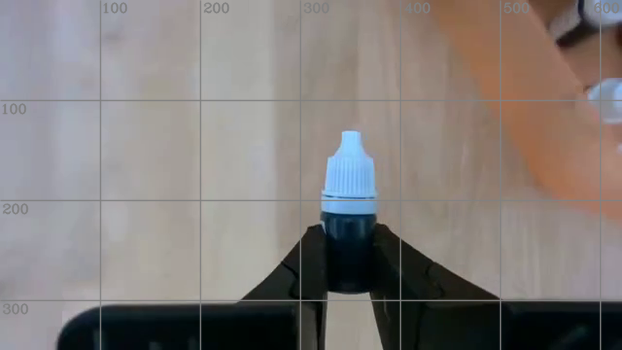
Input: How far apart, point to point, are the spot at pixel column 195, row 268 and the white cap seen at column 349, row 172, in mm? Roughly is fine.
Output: About 135 millimetres
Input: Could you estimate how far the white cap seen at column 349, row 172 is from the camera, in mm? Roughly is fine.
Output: About 98 millimetres
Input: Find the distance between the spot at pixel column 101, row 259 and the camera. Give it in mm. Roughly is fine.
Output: About 197 millimetres
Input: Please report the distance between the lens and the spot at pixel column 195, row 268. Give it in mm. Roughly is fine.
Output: About 189 millimetres
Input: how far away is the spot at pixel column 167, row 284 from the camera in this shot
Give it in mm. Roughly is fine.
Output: About 191 millimetres
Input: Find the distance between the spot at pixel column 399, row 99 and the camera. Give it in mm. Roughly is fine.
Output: About 173 millimetres
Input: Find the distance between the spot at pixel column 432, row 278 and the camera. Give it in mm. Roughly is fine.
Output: About 66 millimetres
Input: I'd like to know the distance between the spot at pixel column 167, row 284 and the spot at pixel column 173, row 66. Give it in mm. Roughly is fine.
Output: About 132 millimetres
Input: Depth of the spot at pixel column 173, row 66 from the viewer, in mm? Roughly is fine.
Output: About 189 millimetres
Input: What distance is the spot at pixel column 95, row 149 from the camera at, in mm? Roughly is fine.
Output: About 197 millimetres
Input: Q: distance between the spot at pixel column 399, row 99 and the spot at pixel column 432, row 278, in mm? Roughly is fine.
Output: About 126 millimetres
